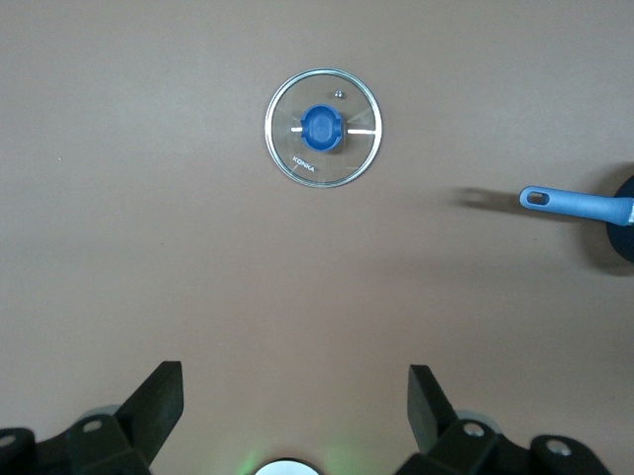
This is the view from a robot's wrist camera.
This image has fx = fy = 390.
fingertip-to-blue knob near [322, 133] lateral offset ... 1.3 cm to the right
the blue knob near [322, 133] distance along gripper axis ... 37.3 cm
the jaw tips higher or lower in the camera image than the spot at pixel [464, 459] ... higher
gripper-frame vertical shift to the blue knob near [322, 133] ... 17.8 cm up
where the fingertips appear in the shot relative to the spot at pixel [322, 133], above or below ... below
